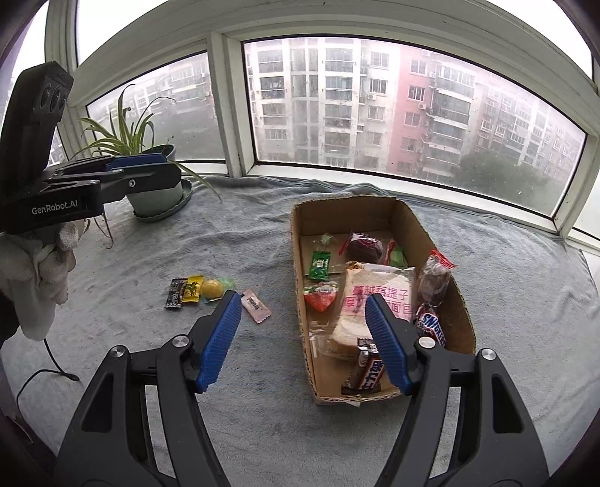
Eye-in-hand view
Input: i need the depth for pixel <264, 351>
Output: about 228 millimeters
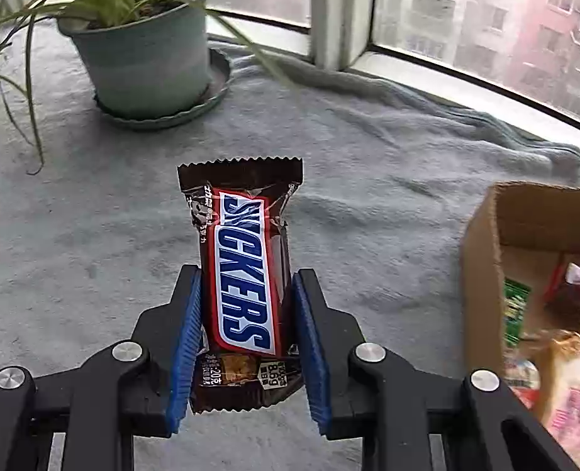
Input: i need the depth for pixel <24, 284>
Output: about 240 millimeters
